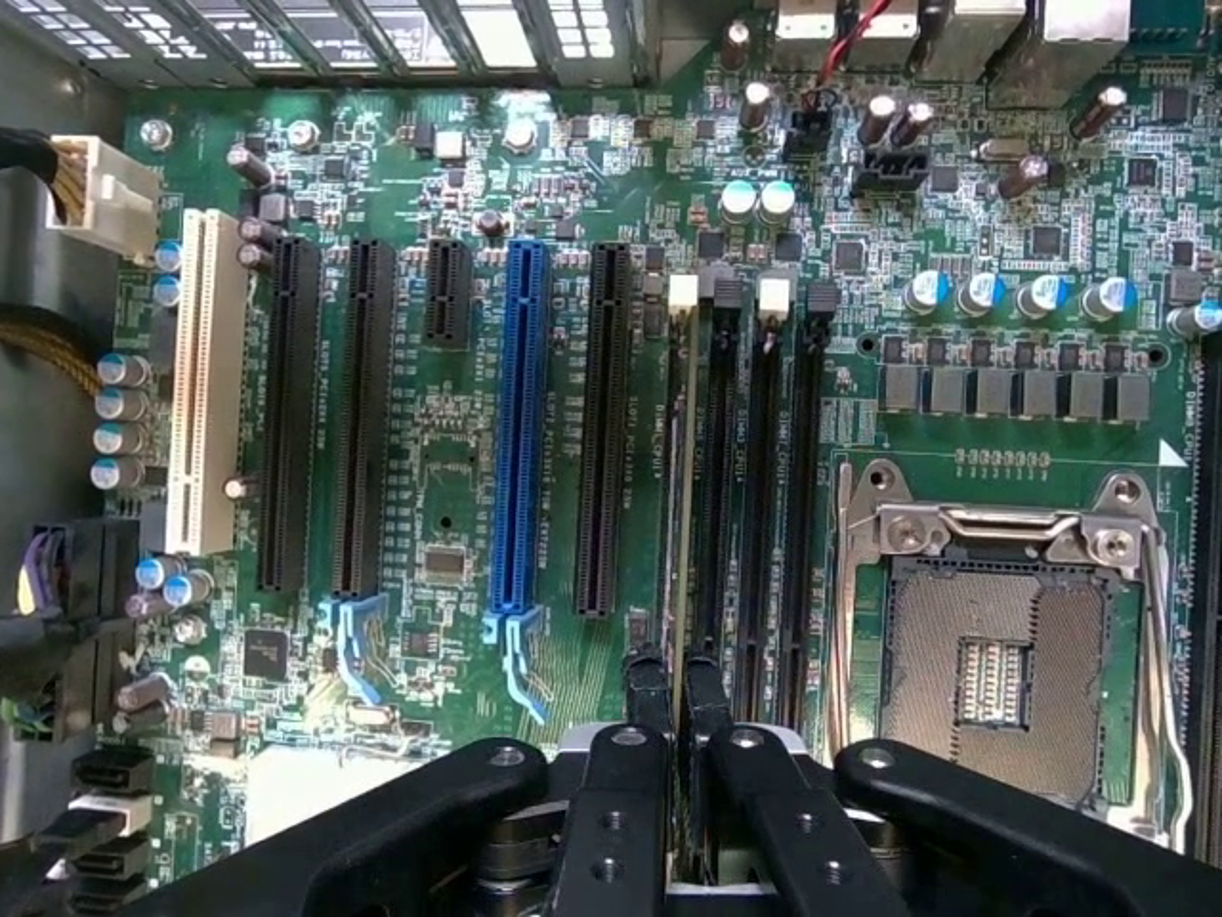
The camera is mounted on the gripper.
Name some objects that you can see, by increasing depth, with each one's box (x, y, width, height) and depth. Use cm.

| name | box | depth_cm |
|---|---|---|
| silver cylindrical capacitor | [1069, 86, 59, 53] | 16.5 |
| silver cylindrical capacitor | [997, 155, 53, 46] | 16.8 |
| silver cylindrical capacitor | [1081, 277, 55, 46] | 16.9 |
| silver cylindrical capacitor | [1016, 275, 55, 46] | 17.0 |
| silver cylindrical capacitor | [890, 101, 44, 46] | 17.0 |
| silver cylindrical capacitor | [857, 94, 40, 53] | 17.0 |
| silver cylindrical capacitor | [957, 271, 49, 48] | 17.1 |
| silver cylindrical capacitor | [903, 269, 48, 46] | 17.3 |
| silver cylindrical capacitor | [739, 82, 34, 50] | 17.3 |
| silver cylindrical capacitor | [720, 180, 38, 45] | 17.7 |
| black RAM slot | [733, 329, 48, 393] | 18.1 |
| black RAM slot | [575, 243, 57, 376] | 18.3 |
| white expansion slot | [164, 208, 84, 348] | 18.4 |
| black RAM slot | [424, 239, 48, 111] | 18.4 |
| black expansion slot | [332, 241, 63, 357] | 18.6 |
| silver cylindrical capacitor | [225, 143, 48, 44] | 18.6 |
| black expansion slot | [256, 237, 65, 355] | 18.7 |
| silver cylindrical capacitor | [90, 457, 55, 34] | 19.2 |
| silver cylindrical capacitor | [92, 422, 53, 35] | 19.2 |
| silver cylindrical capacitor | [94, 386, 55, 34] | 19.2 |

